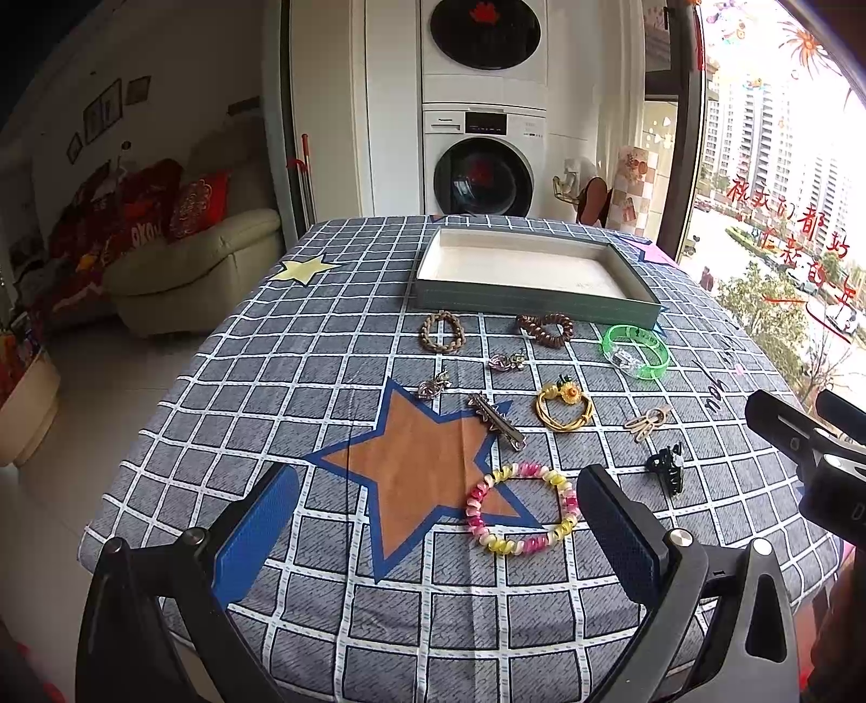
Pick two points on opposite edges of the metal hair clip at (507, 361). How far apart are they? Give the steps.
True span ~ 3.4 cm
Edge pixels: (488, 363), (525, 361)
Span in the image = sqrt((525 - 488)**2 + (363 - 361)**2) = 37 px
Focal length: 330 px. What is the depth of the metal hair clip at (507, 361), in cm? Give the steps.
Distance from the camera = focal length * true span / span in the image = 330 * 3.4 / 37 = 30.3 cm
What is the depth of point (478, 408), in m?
0.255
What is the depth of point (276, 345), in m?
0.323
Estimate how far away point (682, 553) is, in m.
0.055
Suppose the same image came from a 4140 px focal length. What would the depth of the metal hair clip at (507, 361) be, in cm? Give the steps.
Distance from the camera = focal length * true span / span in the image = 4140 * 3.4 / 37 = 380.4 cm
